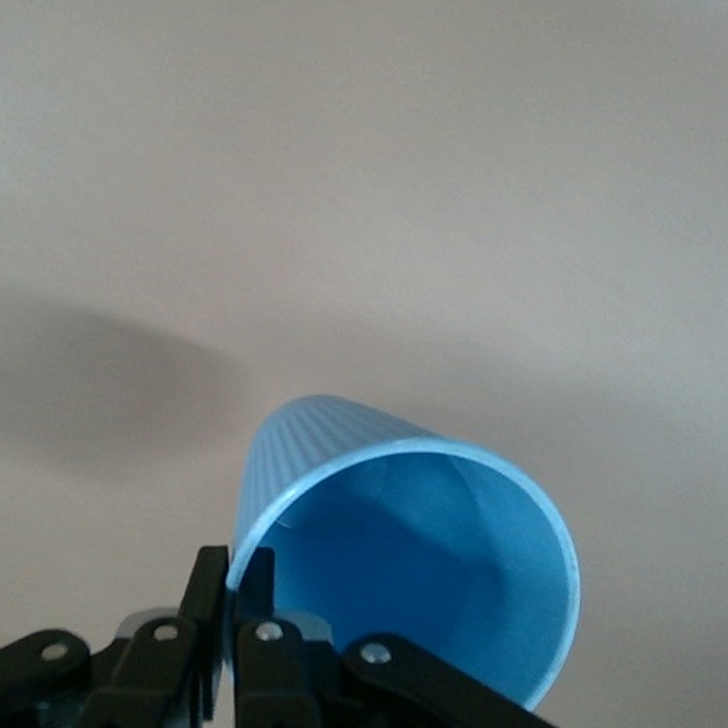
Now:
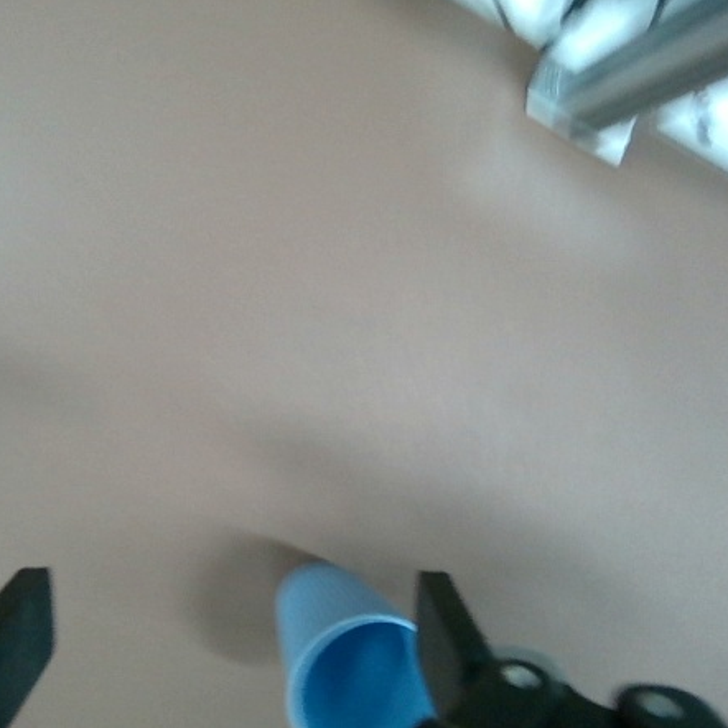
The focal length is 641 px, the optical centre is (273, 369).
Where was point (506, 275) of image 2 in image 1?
[659, 89]
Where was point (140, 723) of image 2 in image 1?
hidden
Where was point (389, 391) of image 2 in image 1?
[518, 253]
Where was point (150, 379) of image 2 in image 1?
[229, 268]
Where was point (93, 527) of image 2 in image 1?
[181, 452]
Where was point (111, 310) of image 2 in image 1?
[171, 185]
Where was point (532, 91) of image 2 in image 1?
out of view
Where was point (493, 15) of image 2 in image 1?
out of view
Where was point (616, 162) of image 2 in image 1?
out of view
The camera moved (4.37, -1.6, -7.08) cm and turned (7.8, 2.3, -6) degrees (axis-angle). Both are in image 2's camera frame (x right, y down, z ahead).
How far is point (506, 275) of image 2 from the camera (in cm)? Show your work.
Same point in image 1: (659, 89)
Lens distortion: small
With the camera's turn undone = (659, 89) rotated by (-7.8, -2.3, 6) degrees = (630, 230)
Disparity in x = 630 − 506 = 124 px
Pixels from centre = 630 − 273 = 357 px
Depth = (focal length × move right − pixels from centre × move ahead) ÷ disparity = (641 × 4.37 − 357 × (-7.08)) ÷ 124 = (2801.17 − (-2527.56)) ÷ 124 = 5328.73 ÷ 124 = 43.0 cm
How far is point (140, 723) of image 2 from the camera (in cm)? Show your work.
Same point in image 1: hidden, so can't triangulate
Depth ≈ 40.7 cm
